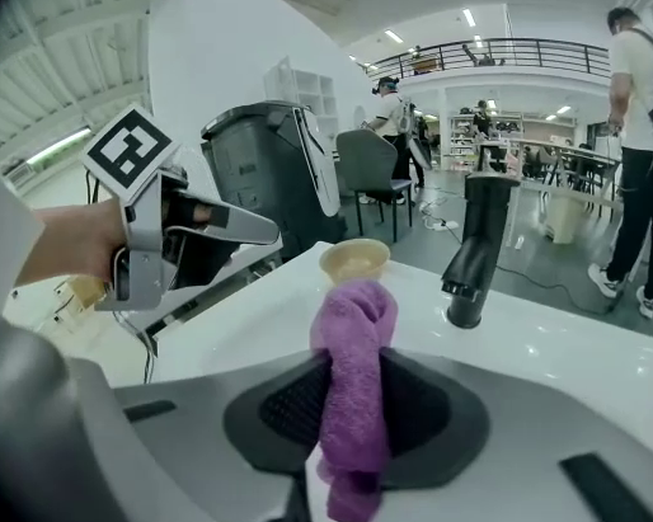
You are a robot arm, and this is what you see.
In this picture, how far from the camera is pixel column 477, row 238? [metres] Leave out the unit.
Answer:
0.14
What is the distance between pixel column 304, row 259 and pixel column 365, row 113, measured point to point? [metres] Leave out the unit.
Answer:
3.53
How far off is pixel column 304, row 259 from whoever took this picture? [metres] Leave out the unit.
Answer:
0.41
